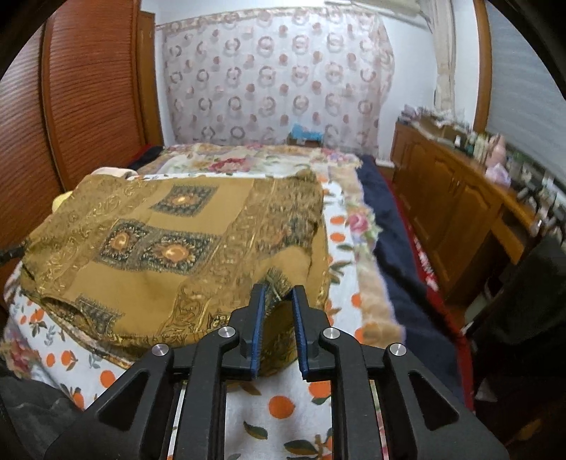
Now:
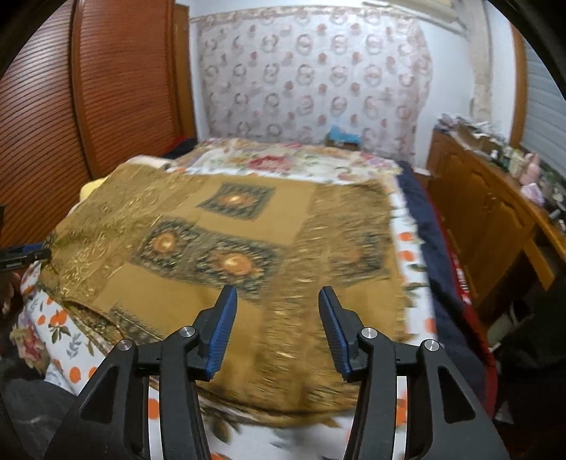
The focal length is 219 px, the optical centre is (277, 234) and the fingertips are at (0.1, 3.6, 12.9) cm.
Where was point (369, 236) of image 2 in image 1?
[295, 221]
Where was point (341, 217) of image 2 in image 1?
[272, 207]
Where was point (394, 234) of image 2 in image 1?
[326, 218]
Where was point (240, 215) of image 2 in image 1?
[184, 213]
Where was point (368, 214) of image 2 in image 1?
[298, 202]
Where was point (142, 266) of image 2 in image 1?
[102, 263]
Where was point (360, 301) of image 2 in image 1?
[276, 276]
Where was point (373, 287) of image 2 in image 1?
[290, 264]
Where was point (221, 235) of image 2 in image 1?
[165, 231]
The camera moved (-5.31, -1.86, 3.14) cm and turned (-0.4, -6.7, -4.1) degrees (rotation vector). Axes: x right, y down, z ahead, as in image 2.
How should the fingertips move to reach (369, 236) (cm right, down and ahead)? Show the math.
Same point in image 1: (295, 221)
Lens distortion: too large to triangulate
Depth: about 24.3 cm
Right of the camera: about 11.0 cm
Down from the camera: about 0.2 cm
From the fingertips = (right, down, depth) - fingertips = (11.0, 0.2, 24.3) - (0.1, 3.6, 12.9) = (10.9, -3.4, 11.4) cm
Would closing now pinch that exact spot? no
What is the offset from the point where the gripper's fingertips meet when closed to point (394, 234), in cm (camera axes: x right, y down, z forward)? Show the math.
Same point in image 1: (326, 218)
Lens distortion: too large to triangulate
Depth: about 27.3 cm
Right of the camera: about 16.3 cm
Down from the camera: about -0.1 cm
From the fingertips = (right, down, depth) - fingertips = (16.3, -0.1, 27.3) - (0.1, 3.6, 12.9) = (16.2, -3.7, 14.4) cm
Would closing now pinch that exact spot? no
